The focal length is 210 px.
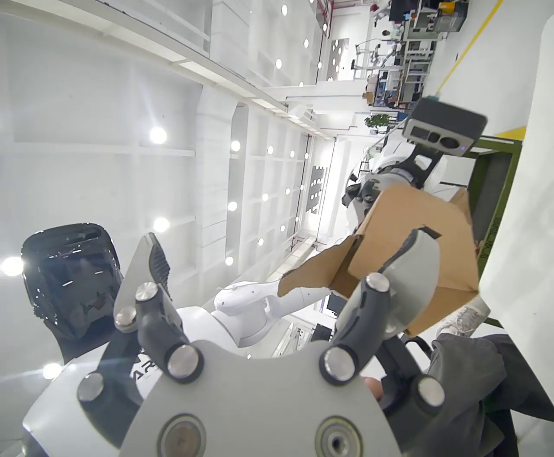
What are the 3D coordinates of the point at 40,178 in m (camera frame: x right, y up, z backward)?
(-3.040, 0.503, -2.560)

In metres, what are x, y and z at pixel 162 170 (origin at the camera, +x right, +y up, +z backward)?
(-1.964, 0.850, -3.807)

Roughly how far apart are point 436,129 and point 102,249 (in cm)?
57.0

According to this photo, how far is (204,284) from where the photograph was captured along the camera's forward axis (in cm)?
462.9

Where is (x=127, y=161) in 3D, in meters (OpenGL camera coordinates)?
(-2.323, 0.909, -3.341)

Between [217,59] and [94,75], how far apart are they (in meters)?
2.142

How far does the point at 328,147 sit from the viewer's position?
6014mm

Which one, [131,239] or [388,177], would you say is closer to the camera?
[388,177]

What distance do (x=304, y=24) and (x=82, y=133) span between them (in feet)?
19.437

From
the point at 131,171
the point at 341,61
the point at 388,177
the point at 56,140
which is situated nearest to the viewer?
the point at 388,177

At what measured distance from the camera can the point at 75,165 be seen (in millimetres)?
2836

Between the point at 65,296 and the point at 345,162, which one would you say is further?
the point at 345,162

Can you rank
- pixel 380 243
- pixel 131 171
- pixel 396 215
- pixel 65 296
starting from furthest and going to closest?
pixel 131 171
pixel 65 296
pixel 396 215
pixel 380 243

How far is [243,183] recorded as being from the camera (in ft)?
16.074

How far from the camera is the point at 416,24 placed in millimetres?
2806

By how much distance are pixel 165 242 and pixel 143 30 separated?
133.31 inches

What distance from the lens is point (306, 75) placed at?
583.3cm

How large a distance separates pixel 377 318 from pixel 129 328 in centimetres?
8.6

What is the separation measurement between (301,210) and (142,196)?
4.404m

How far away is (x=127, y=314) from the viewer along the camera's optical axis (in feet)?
0.240

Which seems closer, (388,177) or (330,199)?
(388,177)

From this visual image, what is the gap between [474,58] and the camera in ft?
6.225

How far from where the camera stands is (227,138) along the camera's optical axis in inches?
176.87
